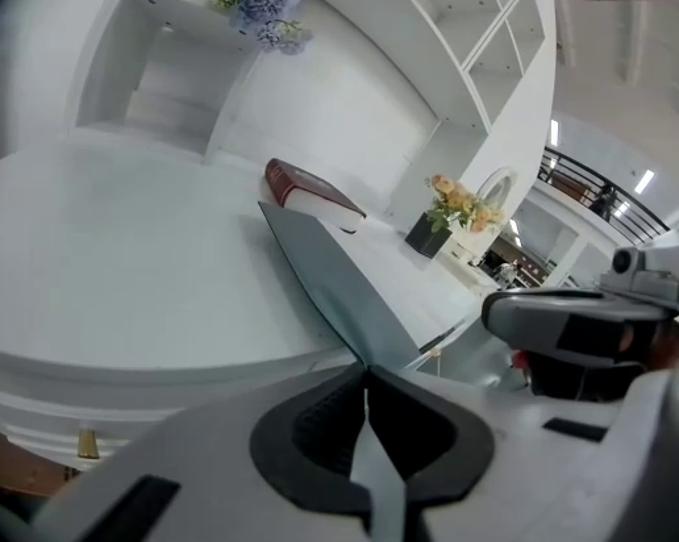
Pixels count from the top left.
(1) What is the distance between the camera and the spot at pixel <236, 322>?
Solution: 11.7 centimetres.
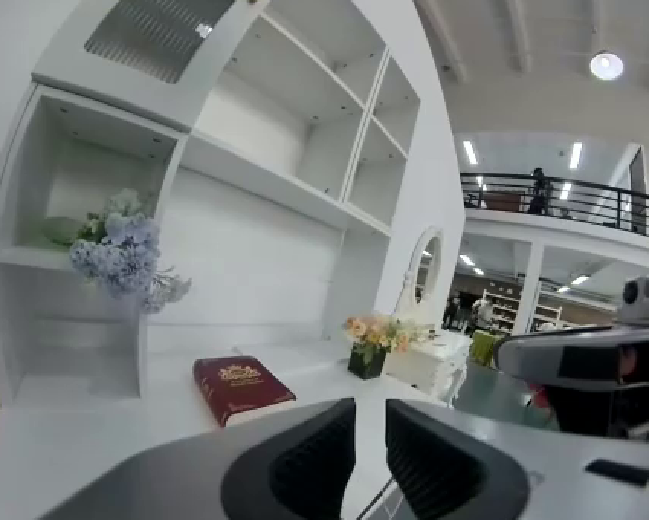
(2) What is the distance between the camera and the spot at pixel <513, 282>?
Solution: 414.1 centimetres.
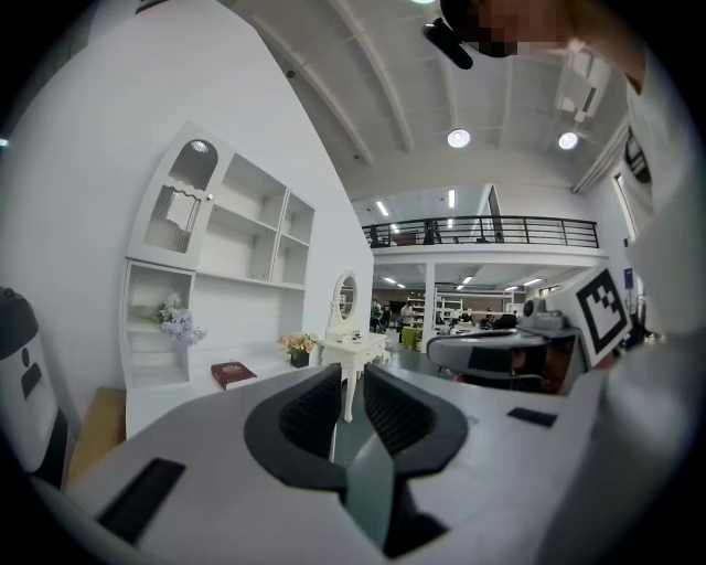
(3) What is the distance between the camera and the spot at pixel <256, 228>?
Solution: 90.4 centimetres.
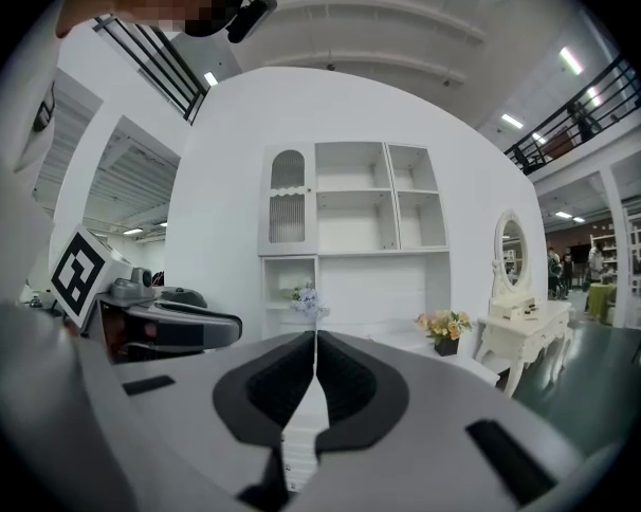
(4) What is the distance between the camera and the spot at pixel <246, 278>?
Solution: 102.5 centimetres.
